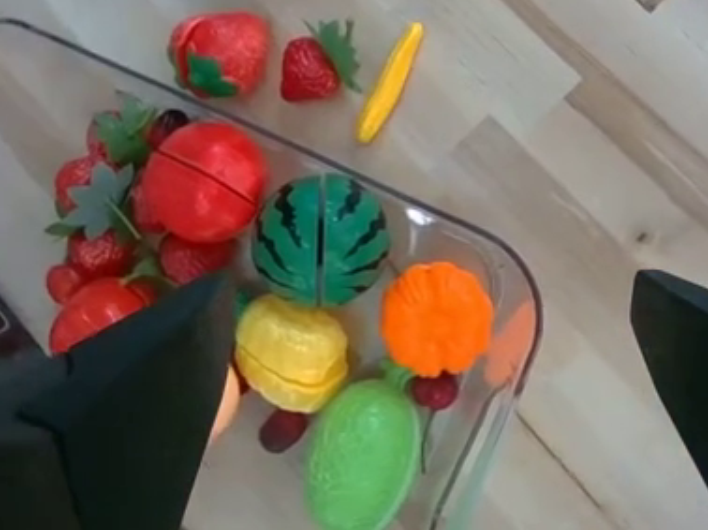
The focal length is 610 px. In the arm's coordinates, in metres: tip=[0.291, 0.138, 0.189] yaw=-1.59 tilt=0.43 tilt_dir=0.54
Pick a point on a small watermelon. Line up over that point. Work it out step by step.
Small watermelon: at (319, 242)
Going straight down, the gripper lands at: (512, 232)
Gap right in the picture ≈ -0.076 m
Gap up in the picture ≈ -0.002 m
Picture right, in the arm's axes = (cos(yaw), sin(yaw)) = (cos(-1.59), sin(-1.59)) = (-0.019, -1.000)
Picture up, in the arm's axes = (-sin(yaw), cos(yaw)) = (1.000, -0.019)
Move = gap right × picture right + gap up × picture up = -0.076 × (-0.019, -1.000) + (-0.002) × (1.000, -0.019) = (-0.001, 0.076) m
Goal = tip + move = (0.291, 0.138) + (-0.001, 0.076) = (0.290, 0.214) m
Distance to move = √((-0.001)² + 0.076²) = 0.076 m
Lined up already (within 0.02 m)? 0.076 ≥ 0.02, so no
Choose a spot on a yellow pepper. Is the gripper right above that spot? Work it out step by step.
Yellow pepper: at (390, 83)
Going straight down, the gripper lands at: (512, 232)
Gap right in the picture ≈ -0.060 m
Gap up in the picture ≈ 0.074 m
Picture right, in the arm's axes = (cos(yaw), sin(yaw)) = (cos(-1.59), sin(-1.59)) = (-0.019, -1.000)
Picture up, in the arm's axes = (-sin(yaw), cos(yaw)) = (1.000, -0.019)
Move = gap right × picture right + gap up × picture up = -0.060 × (-0.019, -1.000) + 0.074 × (1.000, -0.019) = (0.075, 0.059) m
Goal = tip + move = (0.291, 0.138) + (0.075, 0.059) = (0.366, 0.197) m
Distance to move = √(0.075² + 0.059²) = 0.095 m
Lined up (within 0.02 m)? 0.095 ≥ 0.02, so no
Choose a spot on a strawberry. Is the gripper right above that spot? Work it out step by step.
Strawberry: at (319, 64)
Going straight down, the gripper lands at: (512, 232)
Gap right in the picture ≈ -0.092 m
Gap up in the picture ≈ 0.081 m
Picture right, in the arm's axes = (cos(yaw), sin(yaw)) = (cos(-1.59), sin(-1.59)) = (-0.019, -1.000)
Picture up, in the arm's axes = (-sin(yaw), cos(yaw)) = (1.000, -0.019)
Move = gap right × picture right + gap up × picture up = -0.092 × (-0.019, -1.000) + 0.081 × (1.000, -0.019) = (0.083, 0.090) m
Goal = tip + move = (0.291, 0.138) + (0.083, 0.090) = (0.374, 0.228) m
Distance to move = √(0.083² + 0.090²) = 0.122 m
Lined up (within 0.02 m)? 0.122 ≥ 0.02, so no
